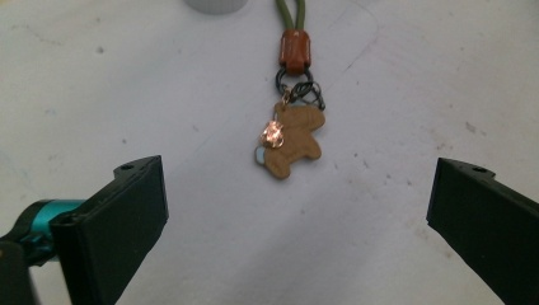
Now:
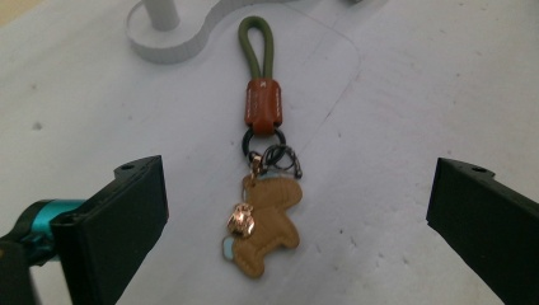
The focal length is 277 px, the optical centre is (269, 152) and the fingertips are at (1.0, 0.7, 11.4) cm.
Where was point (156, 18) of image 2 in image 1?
out of view
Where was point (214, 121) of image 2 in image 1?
[251, 61]
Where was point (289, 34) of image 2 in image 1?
[318, 1]
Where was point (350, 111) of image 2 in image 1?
[367, 66]
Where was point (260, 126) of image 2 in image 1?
[292, 65]
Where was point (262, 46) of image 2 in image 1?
[295, 5]
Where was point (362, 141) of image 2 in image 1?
[377, 90]
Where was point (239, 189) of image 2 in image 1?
[271, 113]
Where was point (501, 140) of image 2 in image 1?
[496, 101]
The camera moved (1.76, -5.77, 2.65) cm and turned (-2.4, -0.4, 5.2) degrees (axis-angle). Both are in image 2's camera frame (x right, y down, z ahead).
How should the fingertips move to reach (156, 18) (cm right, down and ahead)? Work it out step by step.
Match in image 1: out of view, so can't triangulate
Depth by eye: about 19.2 cm
Right of the camera = (x - centre x) * depth / focal length = (156 - 269) * 19.2 / 277 = -7.8 cm
Down from the camera = (y - centre y) * depth / focal length = (18 - 152) * 19.2 / 277 = -9.3 cm
Offset = (right, down, depth) - fingertips = (-7.8, -9.3, 19.2) - (1.0, 0.7, 11.4) = (-8.8, -10.0, 7.8) cm
Between the fingers? no
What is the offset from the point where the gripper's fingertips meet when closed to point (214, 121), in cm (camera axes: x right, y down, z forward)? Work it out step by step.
Match in image 1: (251, 61)
Lens distortion: small
Corrected for the turn = (251, 61) rotated by (2.4, 0.4, -5.2) degrees = (244, 50)
Shift in y = 50 - 121 = -71 px
Pixels from centre = 50 - 152 = -102 px
Depth = (focal length * move down - pixels from centre * move ahead) / shift = (277 * (-5.77) - (-102) * 2.65) / (-71) = (-1598.29 - (-270.3)) / (-71) = -1327.99 / (-71) = 18.7 cm
Right of the camera = (x - centre x) * depth / focal length = (214 - 269) * 18.7 / 277 = -3.7 cm
Down from the camera = (y - centre y) * depth / focal length = (121 - 152) * 18.7 / 277 = -2.1 cm
Offset = (right, down, depth) - fingertips = (-3.7, -2.1, 18.7) - (1.0, 0.7, 11.4) = (-4.7, -2.8, 7.3) cm
Between the fingers? no
